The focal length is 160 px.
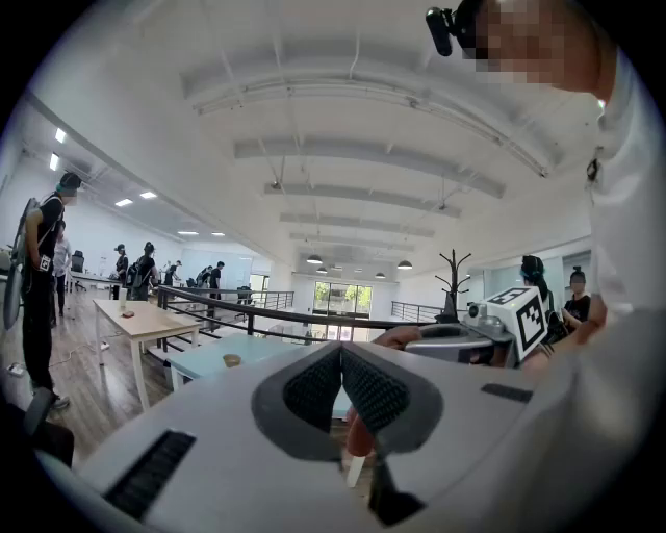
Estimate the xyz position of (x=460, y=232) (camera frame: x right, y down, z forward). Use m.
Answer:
(3.753, -0.975, 3.928)

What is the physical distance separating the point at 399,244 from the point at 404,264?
4.760 ft

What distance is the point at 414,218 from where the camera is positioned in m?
4.409

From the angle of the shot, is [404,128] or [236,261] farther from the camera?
[236,261]

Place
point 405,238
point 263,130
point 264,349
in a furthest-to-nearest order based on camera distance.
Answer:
point 405,238
point 263,130
point 264,349

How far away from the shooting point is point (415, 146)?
79.65 inches

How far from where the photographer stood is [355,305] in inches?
279.45

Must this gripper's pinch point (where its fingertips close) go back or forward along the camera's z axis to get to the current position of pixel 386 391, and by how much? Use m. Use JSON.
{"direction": "back", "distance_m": 0.050}

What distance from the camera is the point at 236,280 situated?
5591 mm

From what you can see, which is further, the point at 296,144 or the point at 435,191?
the point at 435,191

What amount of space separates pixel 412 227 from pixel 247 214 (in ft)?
16.632

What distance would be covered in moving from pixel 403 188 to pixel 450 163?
1246 millimetres

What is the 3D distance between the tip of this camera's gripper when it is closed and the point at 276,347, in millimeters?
1364

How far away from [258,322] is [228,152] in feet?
15.052

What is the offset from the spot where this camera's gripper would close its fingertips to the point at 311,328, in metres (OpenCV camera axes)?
(-1.215, 3.201, 7.562)

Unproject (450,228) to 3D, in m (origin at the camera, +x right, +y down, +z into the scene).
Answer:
(3.738, -1.195, 4.382)

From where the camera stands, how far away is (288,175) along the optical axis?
3225 mm

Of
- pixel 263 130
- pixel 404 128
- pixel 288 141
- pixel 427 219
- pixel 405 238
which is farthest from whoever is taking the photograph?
pixel 405 238

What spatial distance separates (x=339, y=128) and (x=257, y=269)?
5631 millimetres

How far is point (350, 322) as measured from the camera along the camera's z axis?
4.774 feet

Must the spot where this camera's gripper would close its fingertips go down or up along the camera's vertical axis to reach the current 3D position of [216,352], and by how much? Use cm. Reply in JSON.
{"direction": "down", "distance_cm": 55.1}

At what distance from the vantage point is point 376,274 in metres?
7.178

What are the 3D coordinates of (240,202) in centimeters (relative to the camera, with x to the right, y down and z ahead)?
(-209.1, -139.2, 304.3)

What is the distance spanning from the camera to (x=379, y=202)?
384.9 centimetres

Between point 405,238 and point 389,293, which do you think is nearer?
point 405,238

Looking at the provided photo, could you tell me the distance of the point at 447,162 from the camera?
2.179 m

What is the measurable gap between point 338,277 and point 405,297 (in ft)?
10.382
